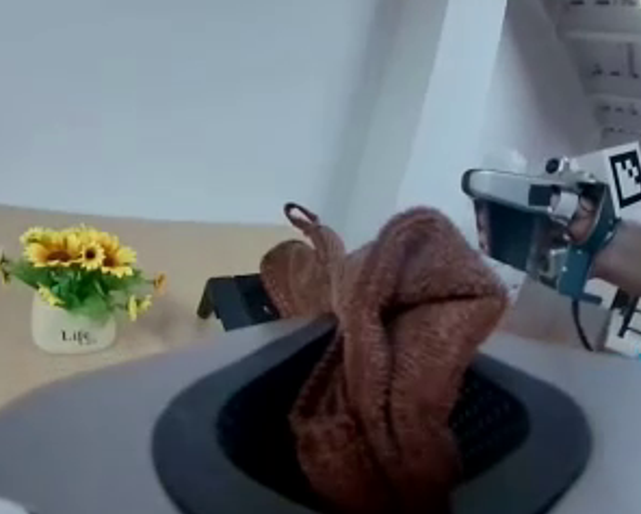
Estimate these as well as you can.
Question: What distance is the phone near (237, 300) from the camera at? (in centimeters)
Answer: The phone near (237, 300) sits about 55.9 centimeters away.

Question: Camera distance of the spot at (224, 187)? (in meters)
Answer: Roughly 1.052 meters.

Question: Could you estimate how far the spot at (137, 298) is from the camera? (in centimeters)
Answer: Somewhere near 46.2 centimeters.

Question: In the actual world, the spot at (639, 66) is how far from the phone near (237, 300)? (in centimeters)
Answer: Straight line: 466.0 centimeters.

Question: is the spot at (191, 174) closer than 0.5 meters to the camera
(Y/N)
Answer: N

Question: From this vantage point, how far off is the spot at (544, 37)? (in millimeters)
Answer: About 1963 millimeters from the camera.

